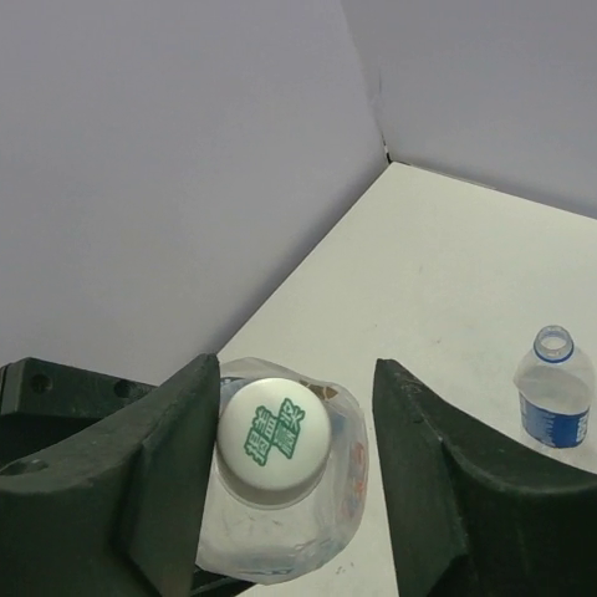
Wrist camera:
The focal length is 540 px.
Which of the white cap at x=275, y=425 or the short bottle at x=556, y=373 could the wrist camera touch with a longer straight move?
the short bottle
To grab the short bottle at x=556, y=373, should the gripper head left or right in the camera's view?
right
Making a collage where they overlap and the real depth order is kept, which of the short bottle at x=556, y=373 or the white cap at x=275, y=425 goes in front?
the white cap
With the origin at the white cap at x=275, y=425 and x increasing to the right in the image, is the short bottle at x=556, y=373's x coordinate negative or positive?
positive
